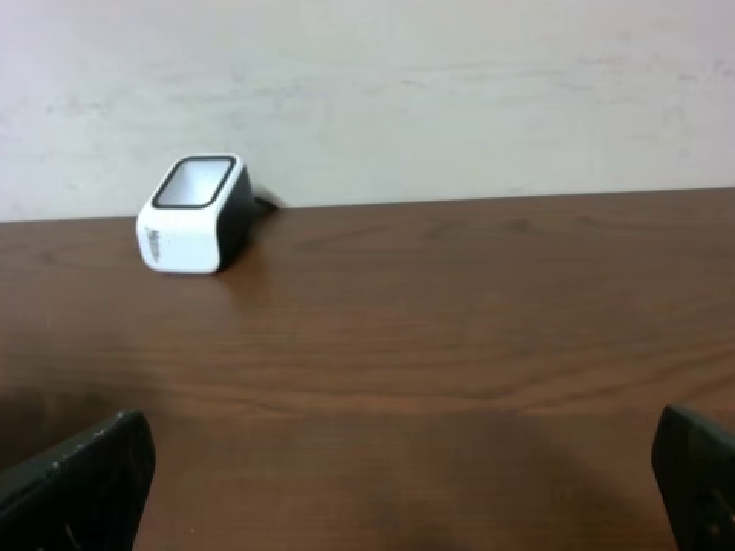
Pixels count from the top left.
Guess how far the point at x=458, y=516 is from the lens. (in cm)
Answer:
25.3 cm
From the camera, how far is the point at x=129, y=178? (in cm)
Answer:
63.7 cm
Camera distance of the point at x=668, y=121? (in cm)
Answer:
52.4 cm
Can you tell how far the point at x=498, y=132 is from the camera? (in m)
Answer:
0.551 m
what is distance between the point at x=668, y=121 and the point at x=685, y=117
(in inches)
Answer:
0.7 in
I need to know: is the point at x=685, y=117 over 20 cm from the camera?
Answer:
yes
